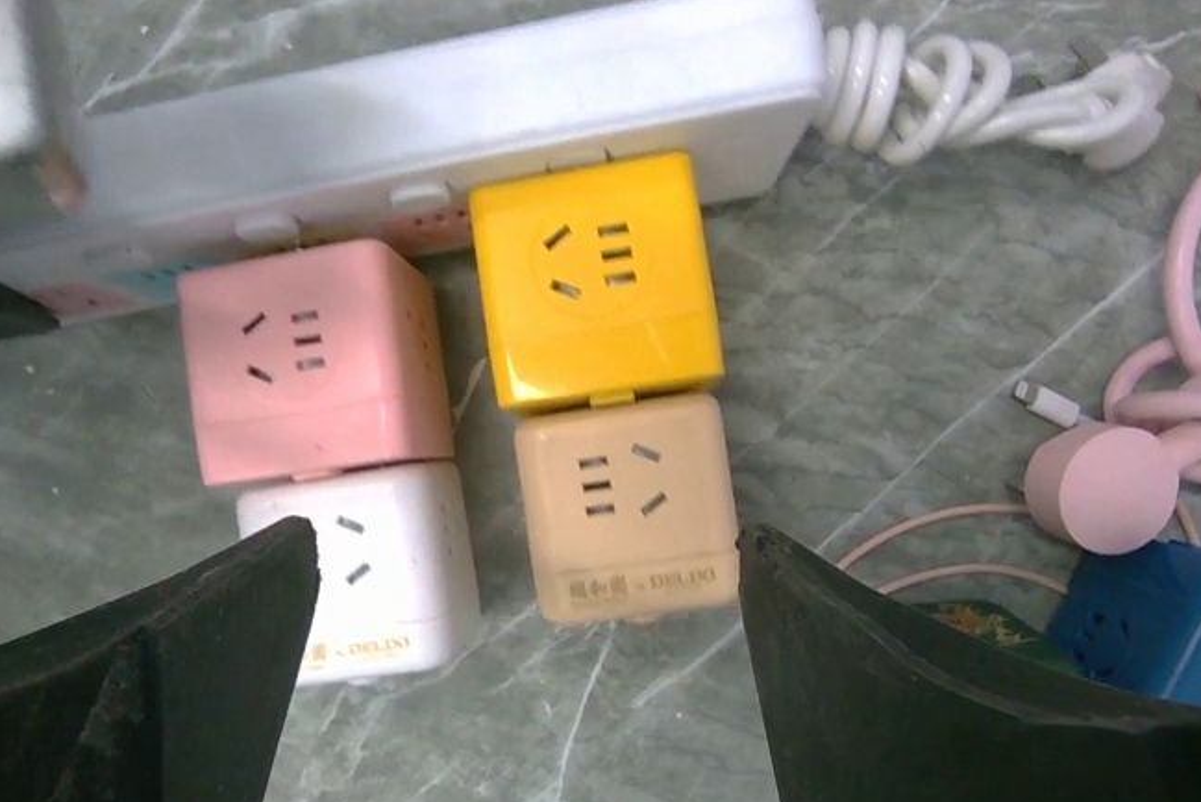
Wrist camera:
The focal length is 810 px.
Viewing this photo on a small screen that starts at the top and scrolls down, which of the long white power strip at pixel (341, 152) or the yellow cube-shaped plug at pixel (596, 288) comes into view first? the long white power strip
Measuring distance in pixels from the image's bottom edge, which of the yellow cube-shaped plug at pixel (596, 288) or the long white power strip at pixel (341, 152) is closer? the yellow cube-shaped plug
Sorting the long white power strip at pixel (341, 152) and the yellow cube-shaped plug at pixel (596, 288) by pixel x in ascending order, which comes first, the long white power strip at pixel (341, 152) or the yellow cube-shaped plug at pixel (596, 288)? the long white power strip
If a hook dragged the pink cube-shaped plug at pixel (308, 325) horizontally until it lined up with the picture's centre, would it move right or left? right
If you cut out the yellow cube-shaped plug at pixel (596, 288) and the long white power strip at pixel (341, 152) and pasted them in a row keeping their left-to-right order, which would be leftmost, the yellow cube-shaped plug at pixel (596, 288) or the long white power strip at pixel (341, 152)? the long white power strip
